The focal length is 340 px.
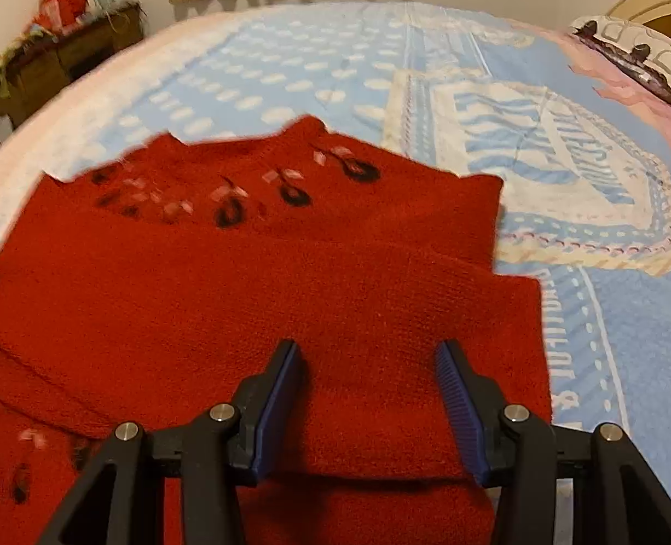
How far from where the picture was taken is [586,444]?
0.197 ft

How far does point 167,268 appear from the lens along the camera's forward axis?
6.54 inches

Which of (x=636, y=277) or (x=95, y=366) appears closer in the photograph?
(x=95, y=366)

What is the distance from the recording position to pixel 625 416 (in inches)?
3.89

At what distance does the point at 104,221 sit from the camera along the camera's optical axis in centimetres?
20.8

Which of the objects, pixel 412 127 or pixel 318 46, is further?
pixel 318 46

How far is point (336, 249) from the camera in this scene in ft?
0.512

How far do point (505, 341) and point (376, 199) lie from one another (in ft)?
0.369

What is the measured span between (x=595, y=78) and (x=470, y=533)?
0.715 m

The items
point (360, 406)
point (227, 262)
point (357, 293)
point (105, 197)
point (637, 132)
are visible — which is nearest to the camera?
point (360, 406)

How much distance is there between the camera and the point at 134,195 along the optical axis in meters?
0.228

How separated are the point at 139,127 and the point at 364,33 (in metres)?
0.428

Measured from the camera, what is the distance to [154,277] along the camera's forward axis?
16.2 cm

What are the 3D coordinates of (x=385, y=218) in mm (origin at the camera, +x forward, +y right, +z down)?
(181, 27, -30)

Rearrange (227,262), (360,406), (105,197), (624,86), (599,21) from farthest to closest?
(599,21) → (624,86) → (105,197) → (227,262) → (360,406)

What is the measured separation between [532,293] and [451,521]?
0.343 ft

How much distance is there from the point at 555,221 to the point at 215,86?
1.376 ft

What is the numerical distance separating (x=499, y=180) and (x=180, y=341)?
0.205 m

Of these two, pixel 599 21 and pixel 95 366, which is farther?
pixel 599 21

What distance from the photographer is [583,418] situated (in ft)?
0.346

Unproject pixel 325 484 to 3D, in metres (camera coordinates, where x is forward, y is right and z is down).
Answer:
(0.102, -0.005, 0.075)

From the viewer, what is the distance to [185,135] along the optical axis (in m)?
0.294

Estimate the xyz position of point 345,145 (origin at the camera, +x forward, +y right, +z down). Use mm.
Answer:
(236, 6, -94)
